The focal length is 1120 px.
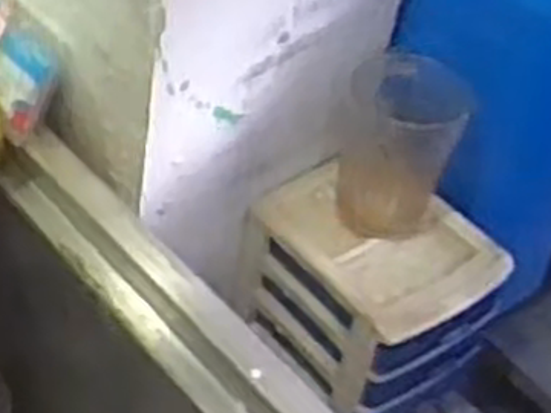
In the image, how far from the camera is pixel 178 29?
71.7 centimetres

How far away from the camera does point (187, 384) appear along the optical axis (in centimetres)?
72.7

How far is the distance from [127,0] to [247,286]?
0.373m

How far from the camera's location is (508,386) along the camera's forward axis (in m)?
1.087

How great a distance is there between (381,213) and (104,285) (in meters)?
0.264

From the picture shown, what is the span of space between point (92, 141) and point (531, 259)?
1.356 feet

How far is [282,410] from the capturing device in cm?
69.4

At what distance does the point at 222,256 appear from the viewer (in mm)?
1007

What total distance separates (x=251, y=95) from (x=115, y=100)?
112 millimetres

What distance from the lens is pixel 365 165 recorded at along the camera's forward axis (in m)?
0.930

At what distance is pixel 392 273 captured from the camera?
3.027 ft

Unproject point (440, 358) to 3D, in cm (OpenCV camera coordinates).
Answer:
(12.8, 12.2, 95.3)

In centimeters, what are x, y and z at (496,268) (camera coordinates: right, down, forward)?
(17.1, 4.8, 94.4)

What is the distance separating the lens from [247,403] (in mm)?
712

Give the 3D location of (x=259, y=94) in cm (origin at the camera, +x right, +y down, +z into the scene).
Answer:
(-1.2, -8.4, 84.6)

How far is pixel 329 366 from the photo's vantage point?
0.962m

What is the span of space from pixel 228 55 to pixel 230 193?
0.572 ft
